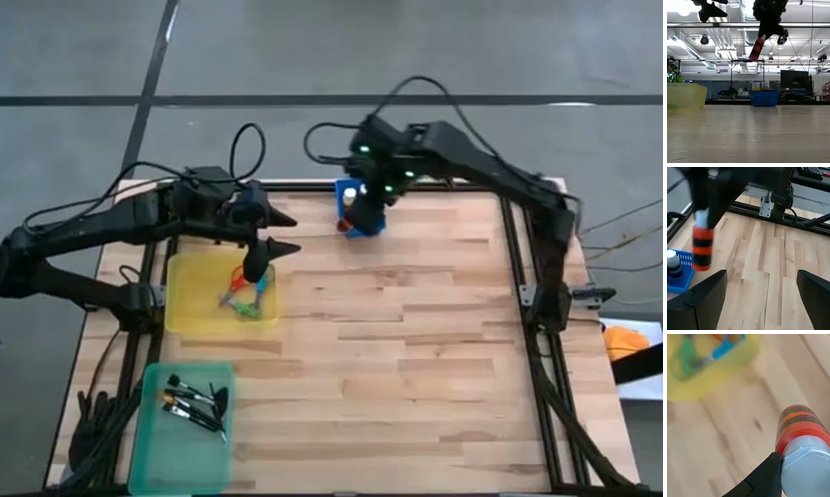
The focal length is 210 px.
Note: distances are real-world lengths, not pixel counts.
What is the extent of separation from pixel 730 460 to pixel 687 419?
0.115m

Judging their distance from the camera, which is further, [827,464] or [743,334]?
[743,334]

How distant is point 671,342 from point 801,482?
436mm

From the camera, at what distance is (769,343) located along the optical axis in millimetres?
386

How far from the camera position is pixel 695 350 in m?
0.433

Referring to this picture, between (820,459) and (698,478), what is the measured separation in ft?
1.151

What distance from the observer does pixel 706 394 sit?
417mm

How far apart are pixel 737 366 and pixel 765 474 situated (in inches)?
13.25

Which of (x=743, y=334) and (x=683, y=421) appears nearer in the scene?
(x=743, y=334)

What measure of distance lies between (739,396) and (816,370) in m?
0.142

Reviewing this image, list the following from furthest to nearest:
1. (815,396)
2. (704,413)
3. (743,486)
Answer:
(704,413)
(815,396)
(743,486)

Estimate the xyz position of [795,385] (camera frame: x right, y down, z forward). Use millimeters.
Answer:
(80, -51, 361)

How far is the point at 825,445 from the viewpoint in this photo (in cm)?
9.8

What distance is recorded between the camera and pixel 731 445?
388 mm

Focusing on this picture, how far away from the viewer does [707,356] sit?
0.422 meters

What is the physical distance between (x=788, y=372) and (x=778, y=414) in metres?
0.076

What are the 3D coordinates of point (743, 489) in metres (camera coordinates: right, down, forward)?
(-0.002, 0.023, 0.069)

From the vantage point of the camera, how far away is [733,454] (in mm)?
385

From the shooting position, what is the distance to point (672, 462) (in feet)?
1.394

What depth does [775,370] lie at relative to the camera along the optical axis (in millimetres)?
376

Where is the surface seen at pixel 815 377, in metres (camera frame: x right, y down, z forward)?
(0.113, -0.065, 0.350)

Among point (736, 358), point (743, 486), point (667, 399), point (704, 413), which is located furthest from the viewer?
point (667, 399)
